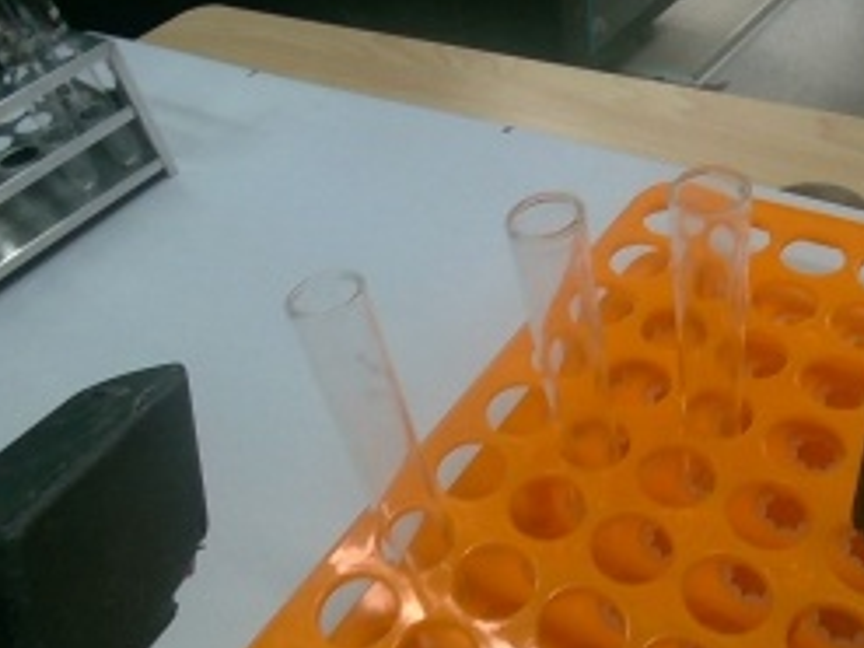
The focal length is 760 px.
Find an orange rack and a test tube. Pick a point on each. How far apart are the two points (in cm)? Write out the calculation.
Orange rack: pixel (617, 646), depth ≈ 15.9 cm
Test tube: pixel (543, 218), depth ≈ 14.7 cm
Gap in the image plane ≈ 8.8 cm
Depth gap = 15.9 − 14.7 = 1.2 cm
Straight-line distance = √(gap in the image plane² + depth gap²) = √(8.8² + 1.2²) = 8.9 cm
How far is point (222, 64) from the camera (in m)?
0.499
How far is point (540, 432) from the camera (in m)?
0.196
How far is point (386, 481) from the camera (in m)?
0.171
